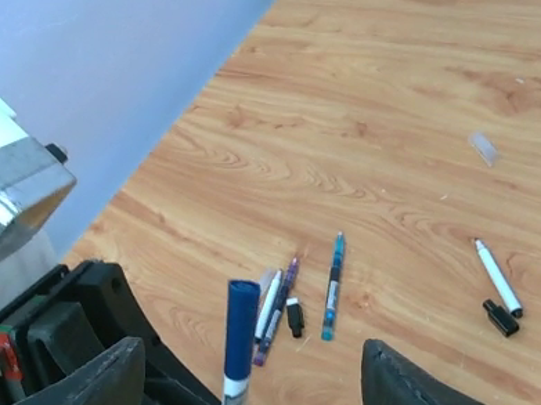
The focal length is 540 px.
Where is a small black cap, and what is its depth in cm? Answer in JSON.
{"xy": [295, 318], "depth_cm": 52.1}
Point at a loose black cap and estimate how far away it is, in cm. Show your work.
Pixel: (501, 318)
Opposite edges: (484, 301), (515, 332)
Size in pixels = √((515 - 484)² + (332 - 301)²) = 44 px
Real size ≈ 3.5 cm
Distance = focal length × real size / size in pixels = 540 × 3.5 / 44 = 43.0 cm
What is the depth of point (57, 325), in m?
0.192
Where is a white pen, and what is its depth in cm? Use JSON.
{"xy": [497, 274], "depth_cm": 46.3}
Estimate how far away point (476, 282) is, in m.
0.475
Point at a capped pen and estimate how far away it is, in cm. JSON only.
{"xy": [240, 369], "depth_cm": 20.2}
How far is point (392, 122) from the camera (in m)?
0.609
